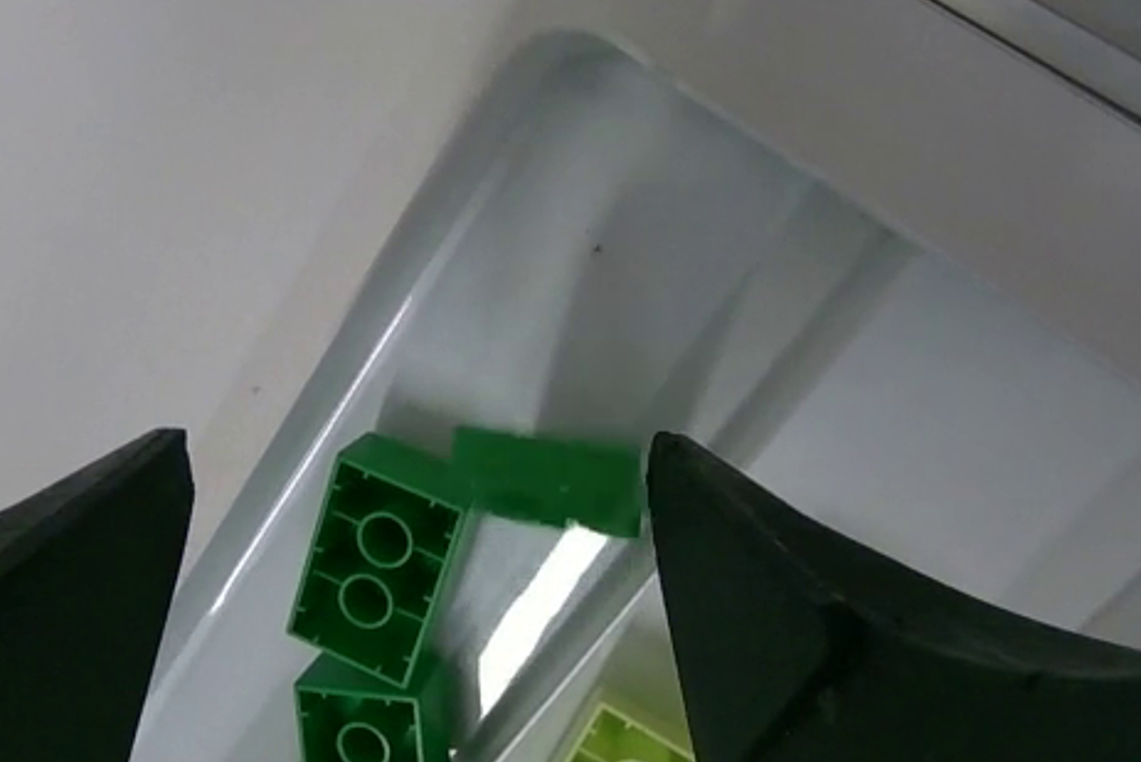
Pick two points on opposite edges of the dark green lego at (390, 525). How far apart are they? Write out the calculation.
Real span ≈ 5.1 cm
Endpoints: (350, 661), (414, 448)
Apparent span = √((414 - 350)² + (661 - 448)²) = 222 px
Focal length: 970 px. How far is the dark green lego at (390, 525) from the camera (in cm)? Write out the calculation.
Distance = focal length × real span / apparent span = 970 × 5.1 / 222 = 22.3 cm
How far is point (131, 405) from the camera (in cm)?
25.2
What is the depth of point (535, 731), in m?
0.234
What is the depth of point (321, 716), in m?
0.227
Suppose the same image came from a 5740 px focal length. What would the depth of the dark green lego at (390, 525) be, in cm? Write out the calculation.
Distance = focal length × real span / apparent span = 5740 × 5.1 / 222 = 131.9 cm
